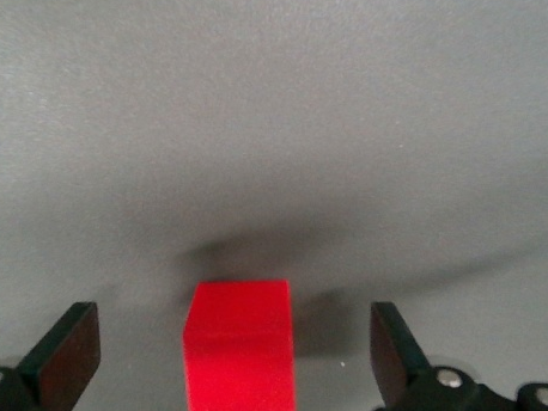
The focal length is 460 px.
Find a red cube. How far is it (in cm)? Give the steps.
Location: (237, 332)
Edges: (185, 355), (292, 351)
Size in pixels = √((292 - 185)² + (355 - 351)²) = 107 px
True size ≈ 3.4 cm
Distance = focal length × true size / size in pixels = 460 × 3.4 / 107 = 14.6 cm
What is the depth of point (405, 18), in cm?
15.8
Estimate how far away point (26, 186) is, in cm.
17.3
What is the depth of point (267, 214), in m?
0.173
